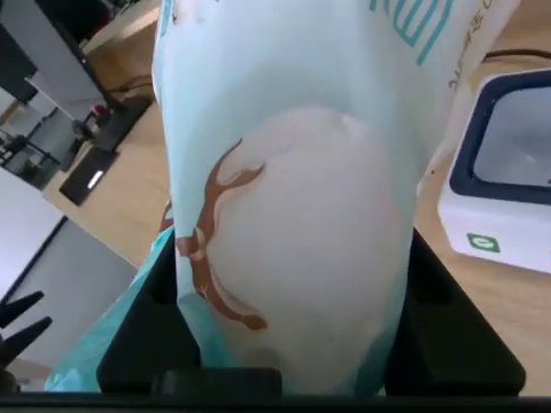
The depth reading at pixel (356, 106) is 6.2 centimeters.
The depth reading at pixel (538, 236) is 21.3 centimeters.
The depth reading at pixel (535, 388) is 19.4 centimeters.
